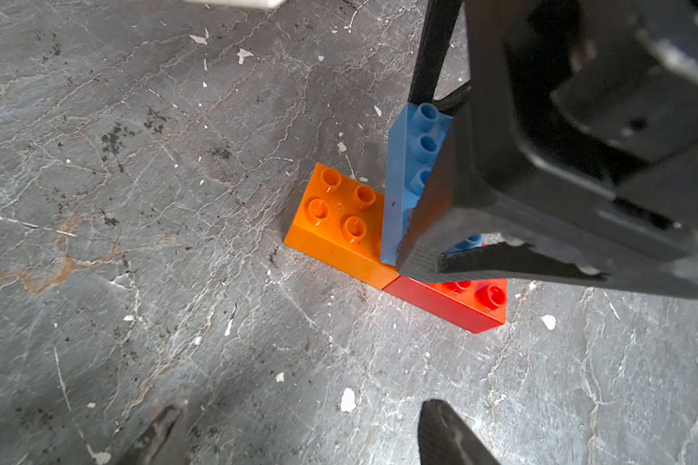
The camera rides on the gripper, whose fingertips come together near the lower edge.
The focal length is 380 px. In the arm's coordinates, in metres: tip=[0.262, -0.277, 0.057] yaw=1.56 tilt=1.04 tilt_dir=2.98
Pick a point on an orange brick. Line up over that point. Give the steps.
Orange brick: pixel (336, 221)
Spot straight below the gripper: (274, 441)
Offset right in the image ≈ 0.018 m
Offset up in the image ≈ 0.073 m
Image right, in the arm's axes = (cos(yaw), sin(yaw)) = (cos(1.56), sin(1.56)) = (0.011, 1.000)
Image up, in the arm's axes = (-sin(yaw), cos(yaw)) = (-1.000, 0.011)
Move = offset right × image right + offset up × image up = 0.018 × (0.011, 1.000) + 0.073 × (-1.000, 0.011) = (-0.073, 0.019) m
Target = tip + move = (0.262, -0.277) + (-0.073, 0.019) = (0.189, -0.258) m
Length of the move = √((-0.073)² + 0.019²) = 0.075 m
Lined up to begin with (within 0.02 m)? 0.075 ≥ 0.02, so no
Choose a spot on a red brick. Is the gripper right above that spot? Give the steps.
Red brick: pixel (470, 305)
Spot straight below the gripper: (274, 441)
Offset right in the image ≈ 0.077 m
Offset up in the image ≈ 0.046 m
Image right, in the arm's axes = (cos(yaw), sin(yaw)) = (cos(1.56), sin(1.56)) = (0.011, 1.000)
Image up, in the arm's axes = (-sin(yaw), cos(yaw)) = (-1.000, 0.011)
Move = offset right × image right + offset up × image up = 0.077 × (0.011, 1.000) + 0.046 × (-1.000, 0.011) = (-0.045, 0.078) m
Target = tip + move = (0.262, -0.277) + (-0.045, 0.078) = (0.217, -0.199) m
Length of the move = √((-0.045)² + 0.078²) = 0.090 m
Lined up (within 0.02 m)? 0.090 ≥ 0.02, so no
